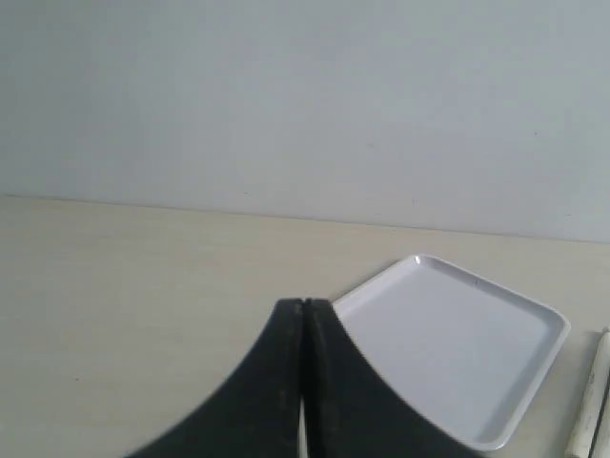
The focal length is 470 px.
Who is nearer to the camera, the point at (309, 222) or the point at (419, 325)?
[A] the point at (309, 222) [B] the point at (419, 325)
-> [B]
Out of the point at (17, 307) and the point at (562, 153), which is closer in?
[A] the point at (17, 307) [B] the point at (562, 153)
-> [A]
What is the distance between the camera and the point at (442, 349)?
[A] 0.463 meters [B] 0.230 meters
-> [A]
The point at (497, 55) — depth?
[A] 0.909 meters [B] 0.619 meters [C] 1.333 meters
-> [B]
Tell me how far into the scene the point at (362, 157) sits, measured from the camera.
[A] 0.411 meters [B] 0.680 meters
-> [B]
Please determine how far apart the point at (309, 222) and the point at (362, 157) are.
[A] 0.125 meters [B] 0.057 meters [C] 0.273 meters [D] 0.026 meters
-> [A]
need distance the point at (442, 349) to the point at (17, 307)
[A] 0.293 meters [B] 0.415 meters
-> [B]
